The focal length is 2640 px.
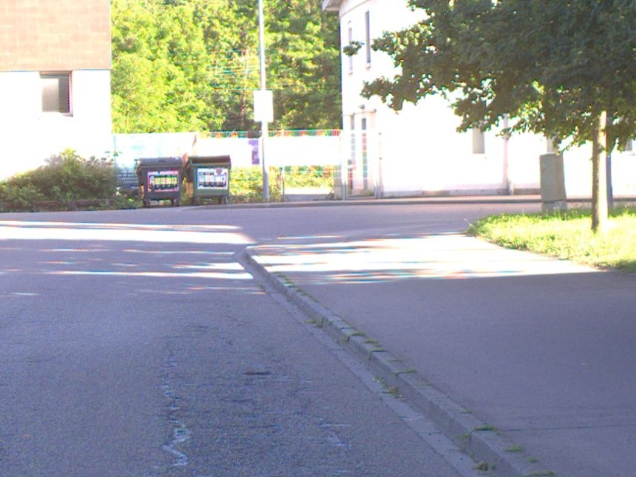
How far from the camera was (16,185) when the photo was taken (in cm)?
7487

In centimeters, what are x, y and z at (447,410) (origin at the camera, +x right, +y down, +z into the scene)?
(79, 105, 1626)

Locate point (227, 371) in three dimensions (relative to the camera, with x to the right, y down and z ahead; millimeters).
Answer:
(-684, 1002, 19944)

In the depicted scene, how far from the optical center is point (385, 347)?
2101 cm

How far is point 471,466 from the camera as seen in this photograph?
547 inches

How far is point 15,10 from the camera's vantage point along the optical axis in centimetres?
7541

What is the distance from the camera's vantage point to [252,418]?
16125mm

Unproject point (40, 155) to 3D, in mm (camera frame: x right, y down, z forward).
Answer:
(-8007, -2362, 75689)

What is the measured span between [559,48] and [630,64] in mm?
1250

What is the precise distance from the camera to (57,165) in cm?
7570

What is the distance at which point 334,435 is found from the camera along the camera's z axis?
15337 mm

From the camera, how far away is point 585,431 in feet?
47.1

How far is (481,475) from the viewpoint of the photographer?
13375mm
